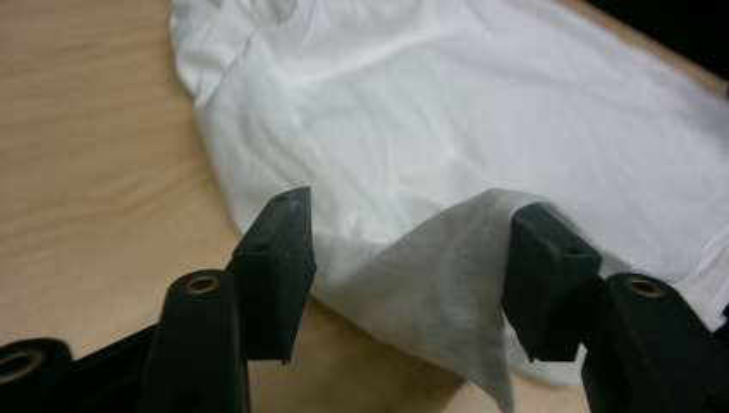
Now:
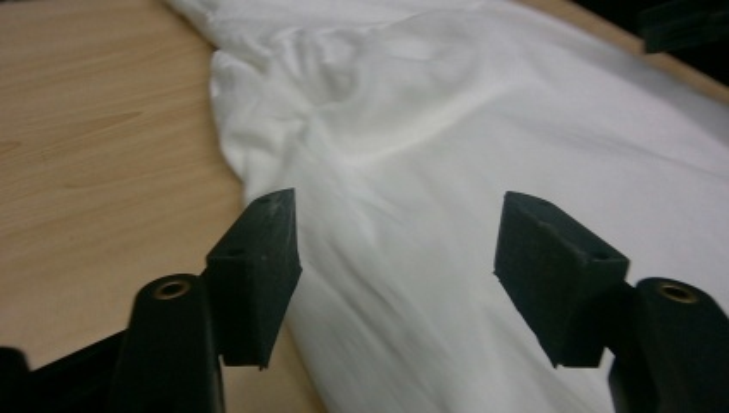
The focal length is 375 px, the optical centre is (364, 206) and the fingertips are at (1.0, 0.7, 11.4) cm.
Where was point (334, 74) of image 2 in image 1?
[280, 3]
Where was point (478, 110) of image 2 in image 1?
[414, 43]
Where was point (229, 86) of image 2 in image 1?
[186, 15]
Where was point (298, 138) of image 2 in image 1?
[246, 60]
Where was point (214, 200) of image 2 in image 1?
[168, 115]
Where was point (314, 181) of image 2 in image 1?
[257, 95]
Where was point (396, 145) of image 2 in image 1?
[335, 68]
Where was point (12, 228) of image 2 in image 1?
out of view
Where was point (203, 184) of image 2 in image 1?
[160, 104]
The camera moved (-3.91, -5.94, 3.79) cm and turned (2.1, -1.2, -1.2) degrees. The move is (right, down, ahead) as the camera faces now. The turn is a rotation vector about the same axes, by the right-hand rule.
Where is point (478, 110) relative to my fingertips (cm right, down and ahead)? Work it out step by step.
In image 1: (414, 43)
Lens distortion: small
Without the rotation = (414, 43) rotated by (-2.1, 1.2, 1.2) degrees = (424, 60)
Parallax in x = 424 - 478 = -54 px
Pixels from centre = 424 - 364 = 60 px
Depth = (focal length × move right - pixels from centre × move ahead) / parallax = (375 × (-3.91) - 60 × 3.79) / (-54) = (-1466.25 - 227.4) / (-54) = -1693.65 / (-54) = 31.4 cm
Right of the camera = (x - centre x) × depth / focal length = (478 - 364) × 31.4 / 375 = 9.5 cm
Down from the camera = (y - centre y) × depth / focal length = (110 - 206) × 31.4 / 375 = -8.0 cm
Offset = (right, down, depth) - fingertips = (9.5, -8.0, 31.4) - (1.0, 0.7, 11.4) = (8.5, -8.7, 20.0) cm
Between the fingers? no
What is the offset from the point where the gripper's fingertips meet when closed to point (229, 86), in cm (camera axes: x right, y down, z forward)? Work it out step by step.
In image 1: (186, 15)
Lens distortion: small
Without the rotation = (186, 15) rotated by (-2.1, 1.2, 1.2) degrees = (202, 30)
Parallax in y = 30 - 86 = -56 px
Pixels from centre = 30 - 206 = -176 px
Depth = (focal length × move down - pixels from centre × move ahead) / parallax = (375 × (-5.94) - (-176) × 3.79) / (-56) = (-2227.5 - (-667.04)) / (-56) = -1560.46 / (-56) = 27.9 cm
Right of the camera = (x - centre x) × depth / focal length = (229 - 364) × 27.9 / 375 = -10.0 cm
Down from the camera = (y - centre y) × depth / focal length = (86 - 206) × 27.9 / 375 = -8.9 cm
Offset = (right, down, depth) - fingertips = (-10.0, -8.9, 27.9) - (1.0, 0.7, 11.4) = (-11.0, -9.6, 16.5) cm
Between the fingers? no
